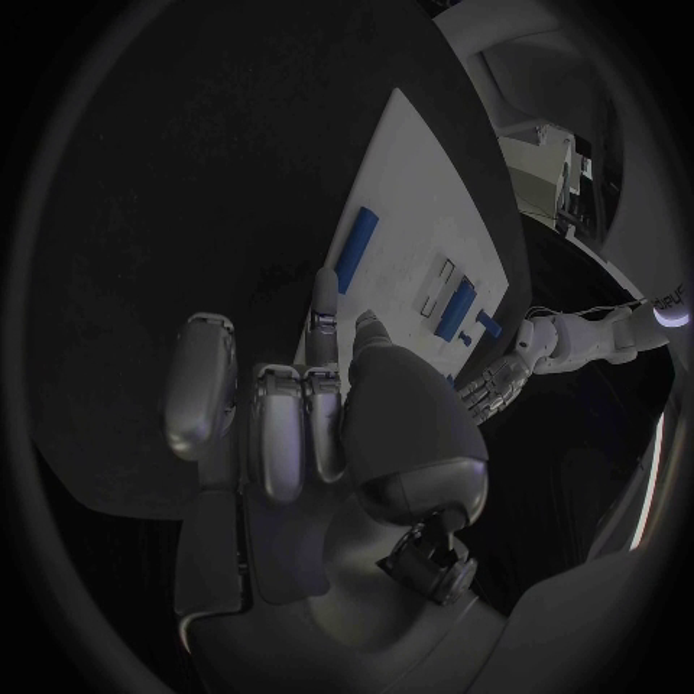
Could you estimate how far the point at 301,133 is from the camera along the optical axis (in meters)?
0.089

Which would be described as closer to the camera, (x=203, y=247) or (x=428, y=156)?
(x=203, y=247)

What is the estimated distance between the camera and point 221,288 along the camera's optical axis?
4.54 inches

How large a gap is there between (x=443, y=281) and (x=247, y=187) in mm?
194

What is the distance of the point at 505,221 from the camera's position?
215 millimetres

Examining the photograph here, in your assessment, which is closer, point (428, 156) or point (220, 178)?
point (220, 178)

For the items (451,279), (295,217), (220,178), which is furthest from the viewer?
(451,279)

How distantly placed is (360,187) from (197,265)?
4.62 inches

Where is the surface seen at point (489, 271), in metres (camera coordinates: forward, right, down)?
(0.249, 0.233, -0.095)

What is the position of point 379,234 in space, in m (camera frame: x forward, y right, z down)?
(0.144, 0.030, -0.071)

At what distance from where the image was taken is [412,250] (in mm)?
166

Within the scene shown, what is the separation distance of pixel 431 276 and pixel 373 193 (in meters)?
0.106

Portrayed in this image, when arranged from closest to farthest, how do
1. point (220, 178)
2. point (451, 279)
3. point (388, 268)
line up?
1. point (220, 178)
2. point (388, 268)
3. point (451, 279)

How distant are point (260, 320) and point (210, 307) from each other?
0.039m

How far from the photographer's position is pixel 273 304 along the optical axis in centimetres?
13.8

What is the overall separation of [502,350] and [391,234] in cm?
66.2

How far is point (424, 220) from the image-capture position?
0.155 m

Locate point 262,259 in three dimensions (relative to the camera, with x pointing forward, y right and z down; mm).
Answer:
(119, -53, -46)

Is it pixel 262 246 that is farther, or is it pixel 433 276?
pixel 433 276

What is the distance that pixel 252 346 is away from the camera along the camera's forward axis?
0.480ft

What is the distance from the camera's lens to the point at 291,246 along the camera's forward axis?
0.123 metres

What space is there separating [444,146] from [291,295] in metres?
0.173

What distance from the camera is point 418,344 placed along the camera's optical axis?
0.248 m
